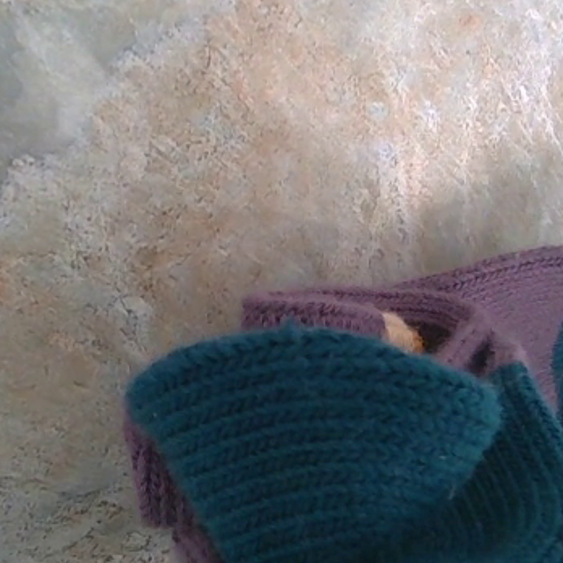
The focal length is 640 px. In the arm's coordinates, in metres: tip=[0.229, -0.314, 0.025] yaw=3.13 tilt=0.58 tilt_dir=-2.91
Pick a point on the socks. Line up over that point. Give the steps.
Socks: at (385, 476)
Where the gripper would land: (234, 473)
Offset right in the picture: about -0.001 m
Offset up in the picture: about 0.023 m
Picture right, in the arm's axes = (cos(yaw), sin(yaw)) = (cos(3.13), sin(3.13)) = (-1.000, 0.012)
Picture up, in the arm's axes = (-sin(yaw), cos(yaw)) = (-0.012, -1.000)
Move = offset right * picture right + offset up * picture up = -0.001 * (-1.000, 0.012) + 0.023 * (-0.012, -1.000) = (0.001, -0.023) m
New position = tip + move = (0.229, -0.314) + (0.001, -0.023) = (0.230, -0.337) m
Length of the move = sqrt(0.001^2 + (-0.023)^2) = 0.023 m
Lined up before moving (within 0.02 m)? 0.023 >= 0.02, so no
